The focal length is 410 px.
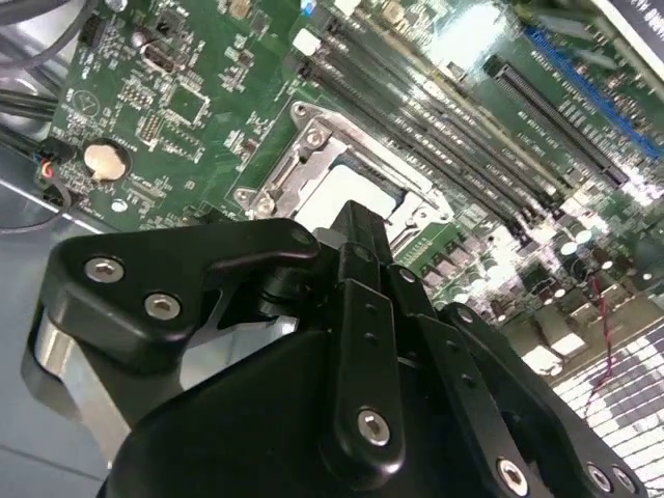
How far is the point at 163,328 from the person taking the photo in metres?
0.067

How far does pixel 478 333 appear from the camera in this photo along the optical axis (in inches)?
4.35

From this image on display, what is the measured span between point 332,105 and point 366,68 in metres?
0.023

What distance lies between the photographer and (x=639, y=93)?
5.17 inches

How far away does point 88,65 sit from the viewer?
0.187m

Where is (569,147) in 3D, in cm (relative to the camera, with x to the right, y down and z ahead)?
(11.5, -4.8, 19.5)

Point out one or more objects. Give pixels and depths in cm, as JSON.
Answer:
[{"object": "cpu", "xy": [347, 187], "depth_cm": 20.9}]

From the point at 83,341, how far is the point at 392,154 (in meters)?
0.166

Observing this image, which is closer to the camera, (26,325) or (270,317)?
(270,317)

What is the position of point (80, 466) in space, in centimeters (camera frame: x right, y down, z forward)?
(-9.3, 8.1, 15.0)

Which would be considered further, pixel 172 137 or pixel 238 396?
pixel 172 137

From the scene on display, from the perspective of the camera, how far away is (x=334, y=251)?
12.5 centimetres

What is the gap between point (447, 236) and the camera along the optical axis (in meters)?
0.232

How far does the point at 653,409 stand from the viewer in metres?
0.288

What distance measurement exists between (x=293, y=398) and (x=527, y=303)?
231mm

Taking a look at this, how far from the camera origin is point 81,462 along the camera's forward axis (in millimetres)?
151

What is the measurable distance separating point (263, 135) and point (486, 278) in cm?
15.3

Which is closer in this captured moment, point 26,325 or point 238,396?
point 238,396
